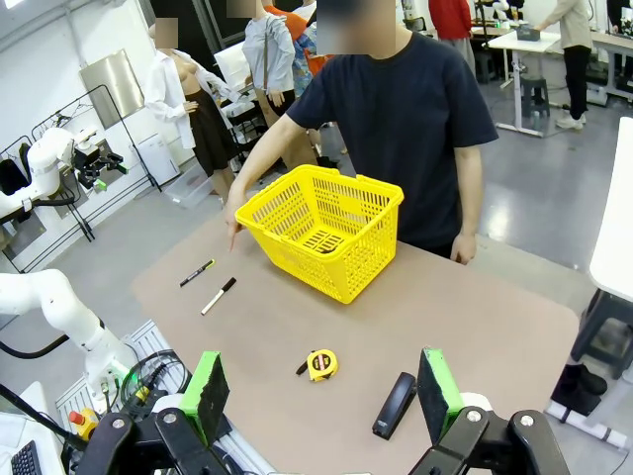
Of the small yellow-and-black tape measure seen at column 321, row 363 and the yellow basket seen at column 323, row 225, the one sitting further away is the yellow basket.
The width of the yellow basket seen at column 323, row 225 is 36.8 cm.
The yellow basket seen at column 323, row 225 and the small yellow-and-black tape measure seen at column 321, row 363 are 45.7 cm apart.
